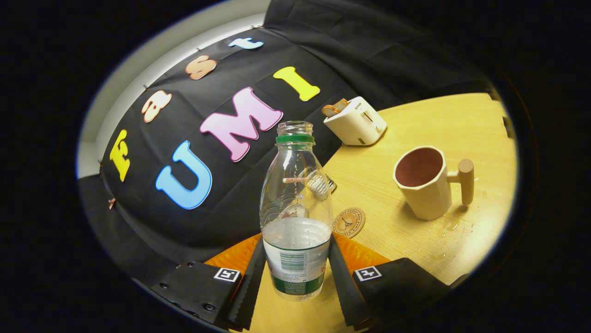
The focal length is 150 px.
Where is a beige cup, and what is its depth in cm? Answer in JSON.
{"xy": [423, 178], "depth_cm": 18.5}
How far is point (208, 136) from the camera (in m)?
0.593
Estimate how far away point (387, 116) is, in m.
0.615
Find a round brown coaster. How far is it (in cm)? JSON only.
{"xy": [349, 221], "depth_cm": 31.8}
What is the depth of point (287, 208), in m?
0.103
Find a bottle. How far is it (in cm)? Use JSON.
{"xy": [296, 204], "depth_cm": 10.4}
